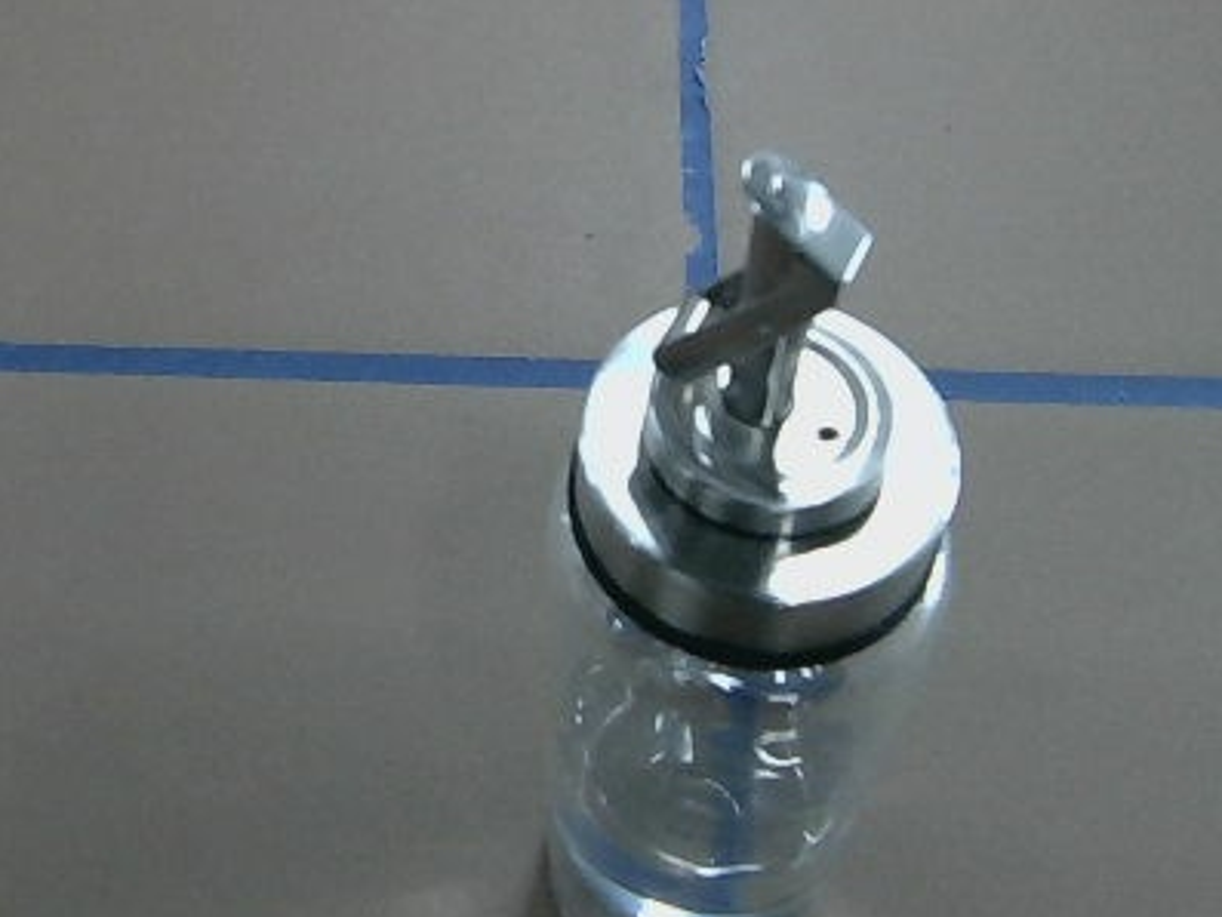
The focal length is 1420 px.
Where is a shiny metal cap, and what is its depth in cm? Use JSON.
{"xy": [767, 469], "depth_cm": 18.1}
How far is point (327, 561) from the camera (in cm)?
36.7
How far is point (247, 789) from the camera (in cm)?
33.1
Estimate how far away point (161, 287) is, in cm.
42.6
